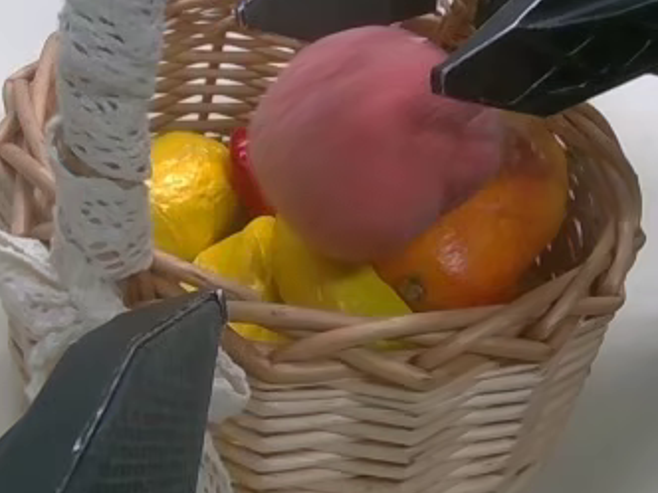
Query: Based on this photo, what's the distance between the surface at x=76, y=359 and the surface at x=131, y=202? I need it in centimeters.
Result: 7.8cm.
Query: Determine the additional camera distance of the surface at x=222, y=305 over the surface at x=76, y=359. I need it in centimeters.
Result: 2.9cm.
Query: Estimate depth: the surface at x=104, y=167. I need it in centimeters.
Result: 14.5cm.
Query: Depth to the surface at x=131, y=202, please. I need it in centimeters.
Result: 15.0cm.
Query: Which one's further back, the surface at x=197, y=460 or the surface at x=294, y=145?
Result: The surface at x=294, y=145.
Query: I want to know how far the surface at x=197, y=460 is from the surface at x=104, y=167. I need it in centimeters.
Result: 7.0cm.
Query: How far does the surface at x=444, y=74 lie from the point of view of this shot? I need it in centimeters.
Result: 14.3cm.
